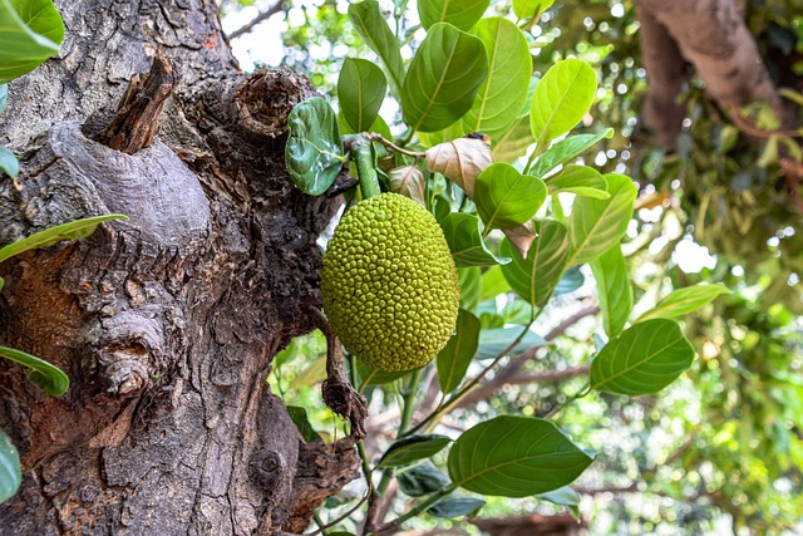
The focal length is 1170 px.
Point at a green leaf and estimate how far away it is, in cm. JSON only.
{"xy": [515, 457], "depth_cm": 127.0}
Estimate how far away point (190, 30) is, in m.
1.290
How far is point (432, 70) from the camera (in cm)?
121.5
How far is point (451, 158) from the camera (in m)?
1.185
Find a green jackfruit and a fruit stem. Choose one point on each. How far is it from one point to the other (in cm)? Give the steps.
Green jackfruit: pixel (390, 284), depth ≈ 109.4 cm
Fruit stem: pixel (365, 167), depth ≈ 119.9 cm
Difference across the image ≈ 12.1 cm
Depth difference = 119.9 − 109.4 = 10.5 cm
Distance = √(difference across the image² + depth difference²) = √(12.1² + 10.5²) = 16.0 cm
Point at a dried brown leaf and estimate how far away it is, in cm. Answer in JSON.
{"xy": [461, 161], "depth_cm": 118.5}
